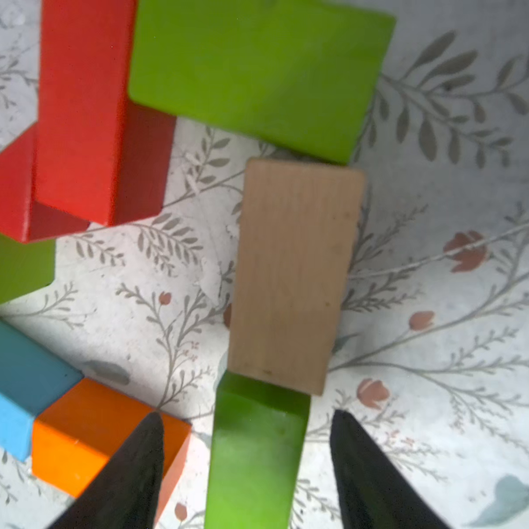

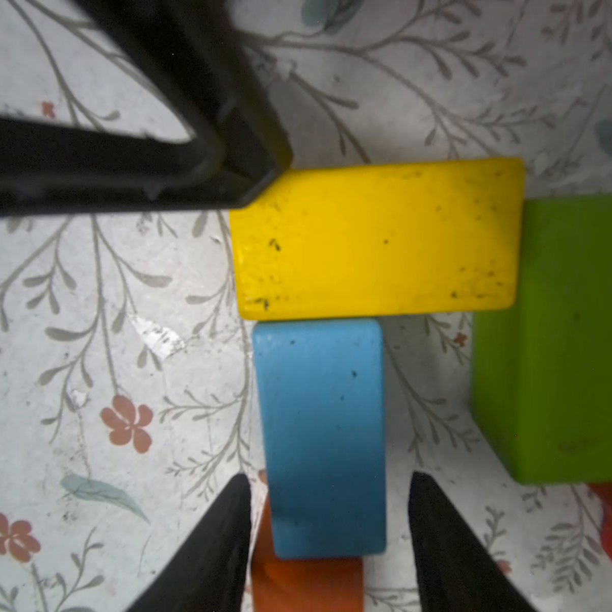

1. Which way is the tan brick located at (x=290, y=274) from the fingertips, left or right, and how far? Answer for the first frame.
Right by 1.0 centimetres
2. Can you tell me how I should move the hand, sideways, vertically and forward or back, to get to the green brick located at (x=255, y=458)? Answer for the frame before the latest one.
Right by 0.0 centimetres, down by 0.9 centimetres, back by 0.4 centimetres
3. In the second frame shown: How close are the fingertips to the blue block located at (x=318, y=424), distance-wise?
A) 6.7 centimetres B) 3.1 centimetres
B
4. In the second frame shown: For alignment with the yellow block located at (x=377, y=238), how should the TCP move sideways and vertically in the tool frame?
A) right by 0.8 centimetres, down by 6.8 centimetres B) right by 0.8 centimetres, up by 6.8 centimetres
B
